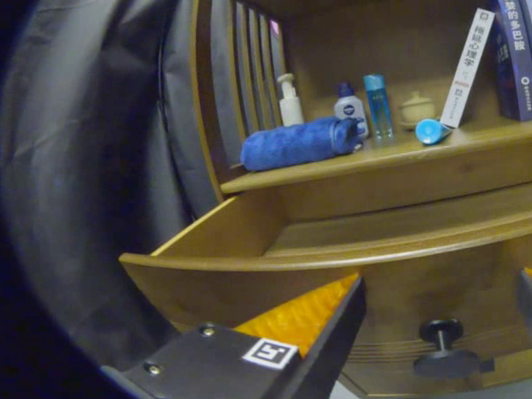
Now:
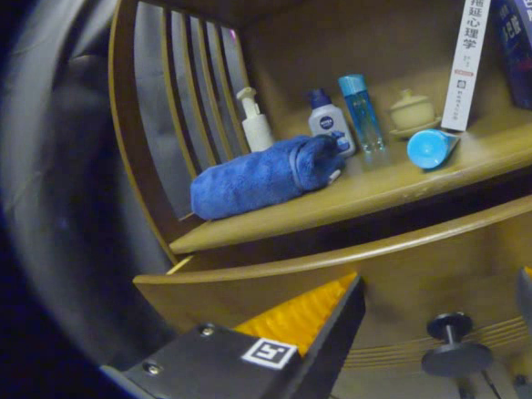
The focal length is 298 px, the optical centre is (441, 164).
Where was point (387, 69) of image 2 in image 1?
[402, 73]
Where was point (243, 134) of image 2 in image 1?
[279, 111]
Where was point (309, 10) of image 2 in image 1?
[344, 16]
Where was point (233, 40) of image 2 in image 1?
[277, 32]
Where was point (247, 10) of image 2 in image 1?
[291, 9]
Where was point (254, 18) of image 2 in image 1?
[296, 16]
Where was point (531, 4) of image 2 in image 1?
[518, 36]
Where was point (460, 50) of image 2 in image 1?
[461, 66]
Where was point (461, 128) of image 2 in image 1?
[454, 125]
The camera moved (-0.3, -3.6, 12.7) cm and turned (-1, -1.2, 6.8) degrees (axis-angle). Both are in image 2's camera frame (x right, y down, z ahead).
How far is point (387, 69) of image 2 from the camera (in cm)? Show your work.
Same point in image 1: (402, 73)
Lens distortion: too large to triangulate
Estimated depth ≈ 52.3 cm
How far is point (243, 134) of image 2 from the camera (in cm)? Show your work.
Same point in image 1: (279, 111)
Lens distortion: too large to triangulate
Estimated depth ≈ 42.7 cm
